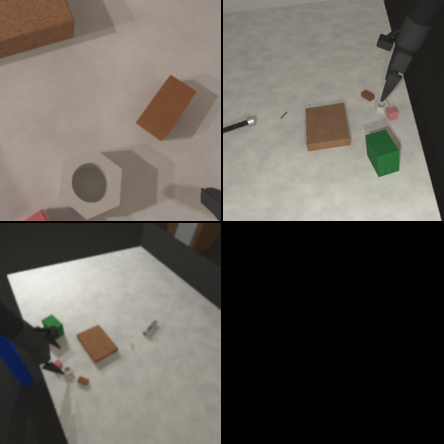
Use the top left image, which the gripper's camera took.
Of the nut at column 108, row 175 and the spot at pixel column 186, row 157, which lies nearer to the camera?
nut at column 108, row 175

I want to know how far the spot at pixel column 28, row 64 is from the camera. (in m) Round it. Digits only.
0.25

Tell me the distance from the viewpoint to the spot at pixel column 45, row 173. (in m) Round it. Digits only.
0.22

